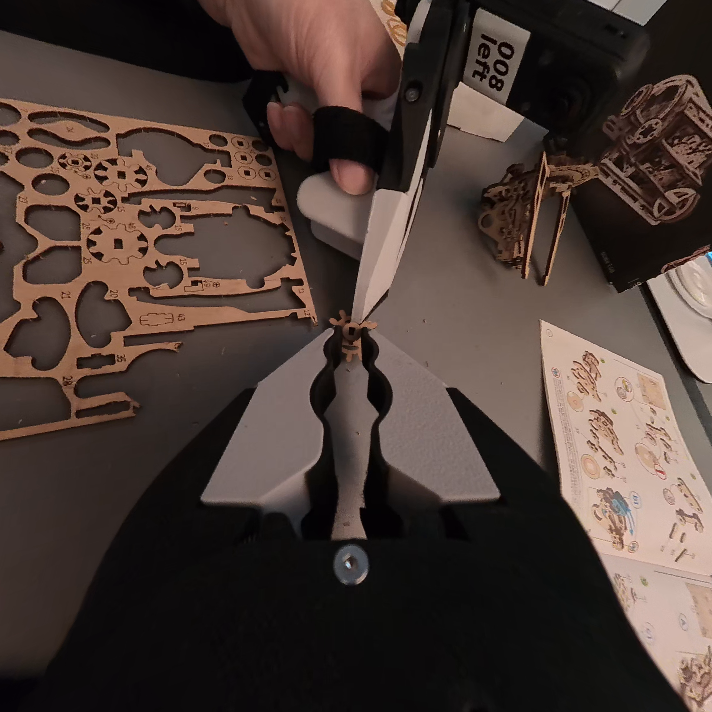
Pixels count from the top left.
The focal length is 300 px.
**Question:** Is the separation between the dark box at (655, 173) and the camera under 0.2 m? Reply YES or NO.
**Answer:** NO

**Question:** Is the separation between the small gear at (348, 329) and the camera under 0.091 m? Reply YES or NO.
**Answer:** NO

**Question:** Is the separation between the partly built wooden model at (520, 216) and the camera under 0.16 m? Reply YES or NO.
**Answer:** NO

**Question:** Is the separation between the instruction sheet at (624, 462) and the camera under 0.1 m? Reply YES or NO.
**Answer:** NO

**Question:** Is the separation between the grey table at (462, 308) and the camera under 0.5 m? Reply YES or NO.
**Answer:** YES

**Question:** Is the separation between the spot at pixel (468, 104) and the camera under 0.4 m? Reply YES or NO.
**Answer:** YES

